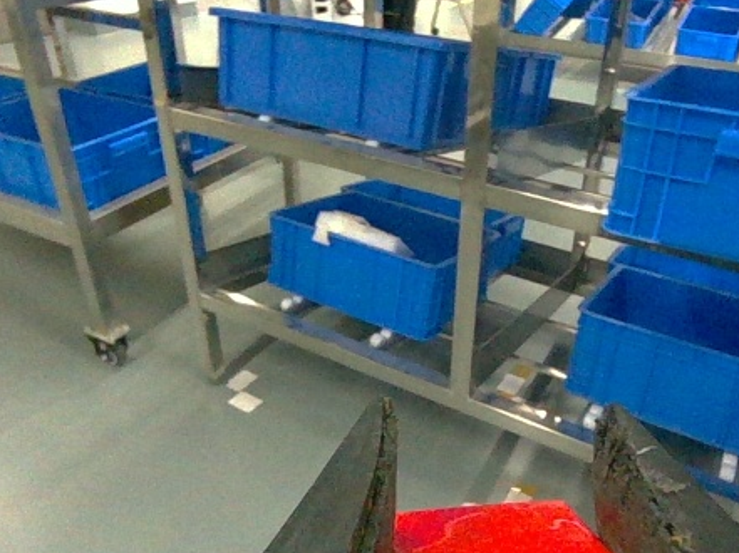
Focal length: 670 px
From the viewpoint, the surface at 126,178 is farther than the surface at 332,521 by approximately 1.56 m.
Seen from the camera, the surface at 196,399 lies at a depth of 1.59 m.
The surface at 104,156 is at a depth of 1.56 m.
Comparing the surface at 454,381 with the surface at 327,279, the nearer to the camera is the surface at 454,381.
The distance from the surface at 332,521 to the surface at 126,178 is 1.68 m.
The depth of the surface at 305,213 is 1.55 m.
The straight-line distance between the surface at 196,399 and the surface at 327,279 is 0.45 m.
